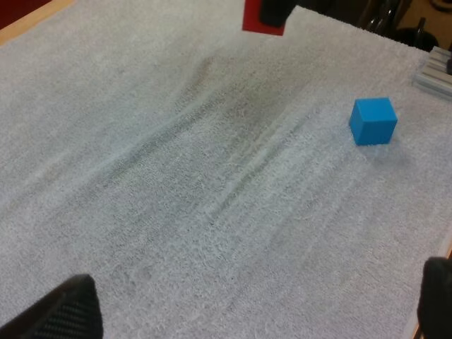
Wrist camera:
- I need the width of the blue cube.
- 5.4 centimetres
